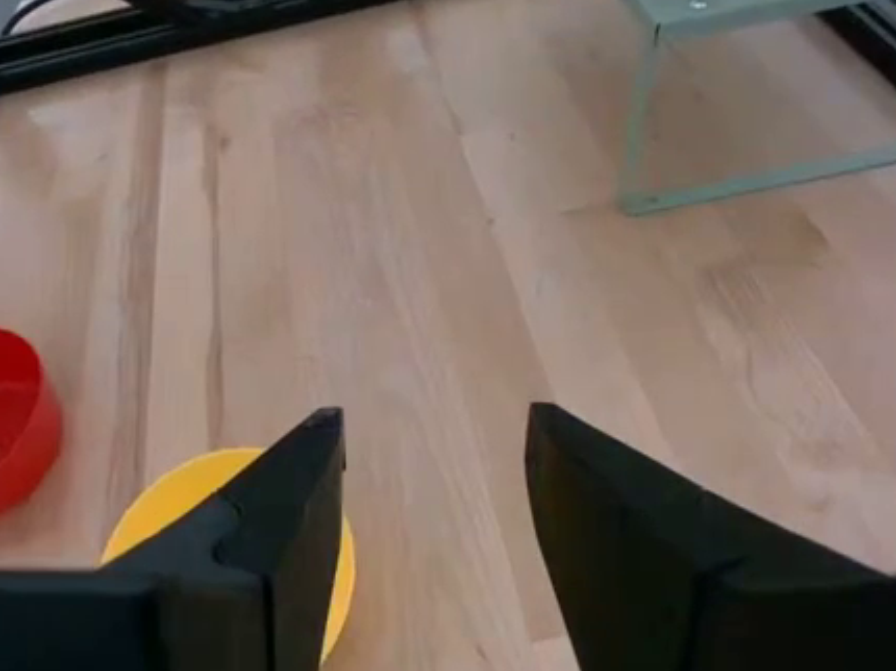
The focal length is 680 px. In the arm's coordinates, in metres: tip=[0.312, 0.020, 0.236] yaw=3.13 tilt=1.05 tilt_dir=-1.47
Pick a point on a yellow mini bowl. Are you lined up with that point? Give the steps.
Yellow mini bowl: at (182, 488)
Where the gripper would land, going straight down: below the image
Error right in the image ≈ -0.140 m
Error up in the image ≈ 0.089 m
Image right, in the arm's axes = (cos(yaw), sin(yaw)) = (cos(3.13), sin(3.13)) = (-1.000, 0.012)
Image up, in the arm's axes = (-sin(yaw), cos(yaw)) = (-0.012, -1.000)
Move = error right · image right + error up · image up = -0.140 · (-1.000, 0.012) + 0.089 · (-0.012, -1.000) = (0.139, -0.091) m
Goal = tip + move = (0.312, 0.020) + (0.139, -0.091) = (0.451, -0.071) m
Distance to move = √(0.139² + (-0.091)²) = 0.166 m
Lined up (within 0.02 m)? 0.166 ≥ 0.02, so no
